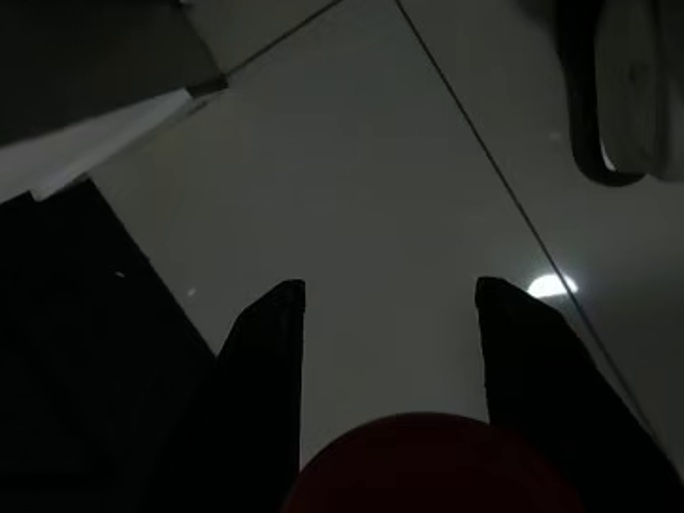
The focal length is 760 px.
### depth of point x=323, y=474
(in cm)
7 centimeters

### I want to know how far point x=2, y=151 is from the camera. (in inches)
12 inches

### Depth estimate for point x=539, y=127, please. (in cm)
61 centimeters

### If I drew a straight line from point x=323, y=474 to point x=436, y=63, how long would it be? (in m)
0.57 meters

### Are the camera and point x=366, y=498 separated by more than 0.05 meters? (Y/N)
Y

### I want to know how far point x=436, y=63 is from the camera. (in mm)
608 millimeters

